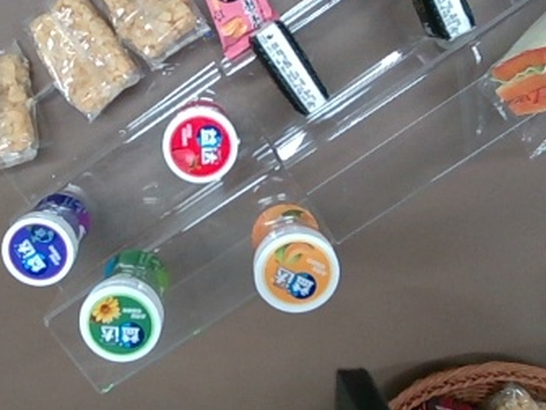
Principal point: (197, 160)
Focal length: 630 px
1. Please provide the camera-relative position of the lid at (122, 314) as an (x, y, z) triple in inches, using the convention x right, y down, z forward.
(-2.0, 4.0, 16.4)
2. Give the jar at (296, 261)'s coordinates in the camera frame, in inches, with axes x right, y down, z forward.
(2.5, 2.5, 15.8)
